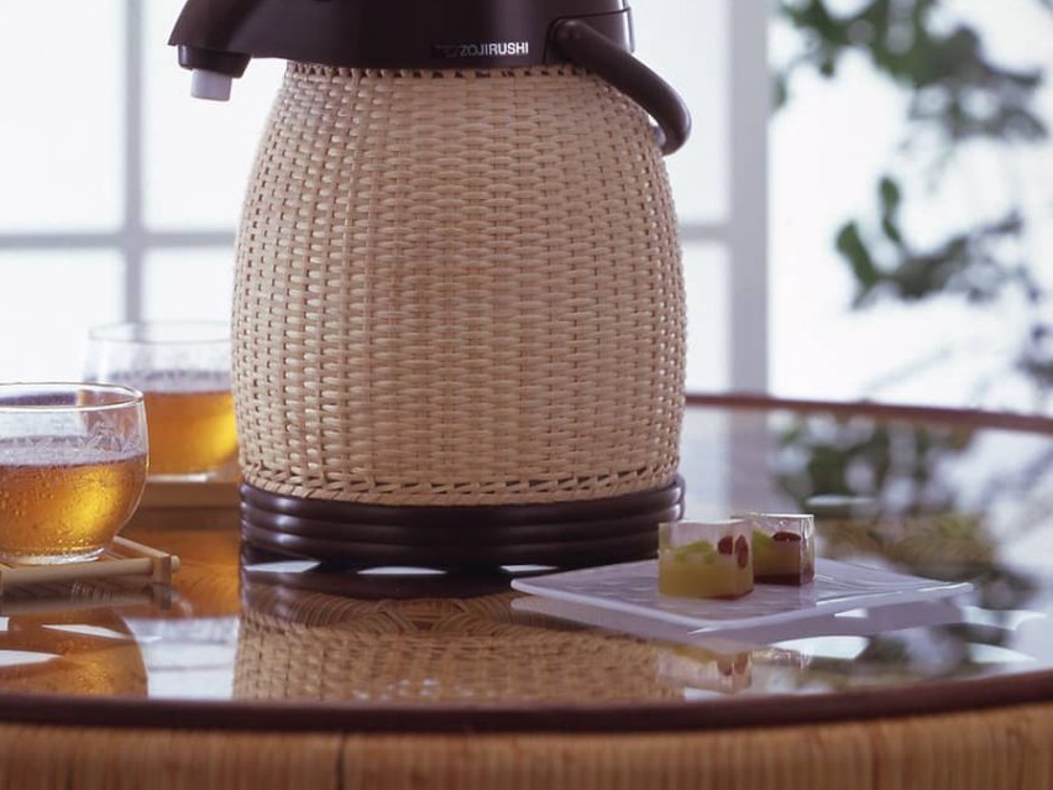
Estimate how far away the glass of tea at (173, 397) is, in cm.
213.7
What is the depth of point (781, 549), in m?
1.884
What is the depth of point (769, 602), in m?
1.862
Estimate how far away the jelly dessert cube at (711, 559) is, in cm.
185.2
